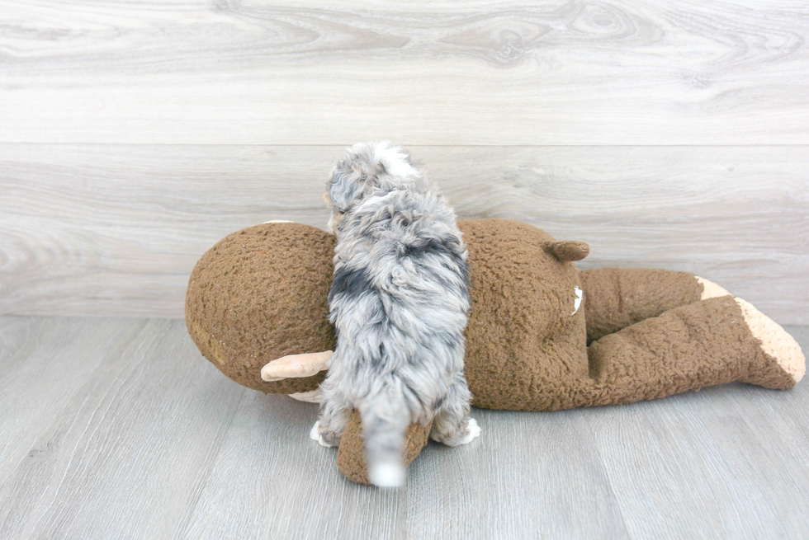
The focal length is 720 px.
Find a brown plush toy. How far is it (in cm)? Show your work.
Location: (508, 323)
Edge pixels: (186, 308), (795, 343)
Size in the image = √((795 - 186)² + (343 - 308)²) = 610 px
Actual size ≈ 58.0 cm
Distance from the camera = focal length × actual size / size in the image = 720 × 58.0 / 610 = 68.5 cm
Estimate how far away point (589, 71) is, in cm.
75.6
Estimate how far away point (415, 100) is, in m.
0.773
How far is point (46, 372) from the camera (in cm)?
80.4
